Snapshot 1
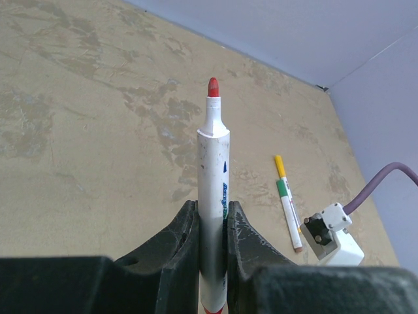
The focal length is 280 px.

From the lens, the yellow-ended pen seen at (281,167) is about 50 cm away.
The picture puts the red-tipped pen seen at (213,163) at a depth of 11 cm.
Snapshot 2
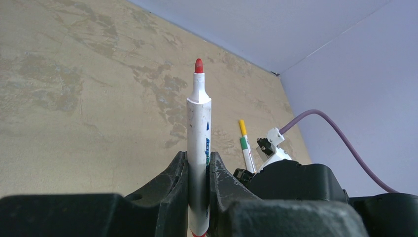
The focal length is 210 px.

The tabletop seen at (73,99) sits 30 cm from the camera.
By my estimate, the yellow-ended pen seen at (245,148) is 51 cm from the camera.
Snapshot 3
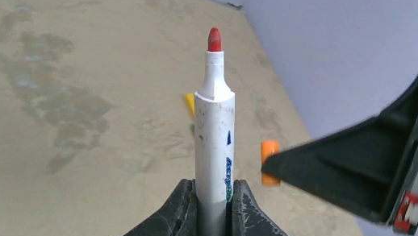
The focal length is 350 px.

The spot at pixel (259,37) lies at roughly 89 cm from the camera.
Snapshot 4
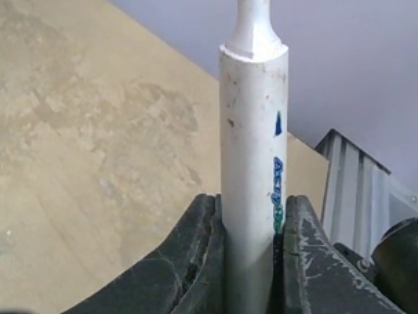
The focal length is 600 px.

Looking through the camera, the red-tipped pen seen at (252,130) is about 11 cm away.
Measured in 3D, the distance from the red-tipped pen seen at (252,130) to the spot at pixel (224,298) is 3 cm.
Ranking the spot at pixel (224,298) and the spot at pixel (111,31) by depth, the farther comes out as the spot at pixel (111,31).
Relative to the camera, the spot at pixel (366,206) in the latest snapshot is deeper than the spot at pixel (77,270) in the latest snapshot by 25 cm.
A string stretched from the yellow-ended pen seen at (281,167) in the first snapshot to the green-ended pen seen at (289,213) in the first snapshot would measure 9 cm.
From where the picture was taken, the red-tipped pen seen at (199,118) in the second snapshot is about 11 cm away.
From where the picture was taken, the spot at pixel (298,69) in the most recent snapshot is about 72 cm away.
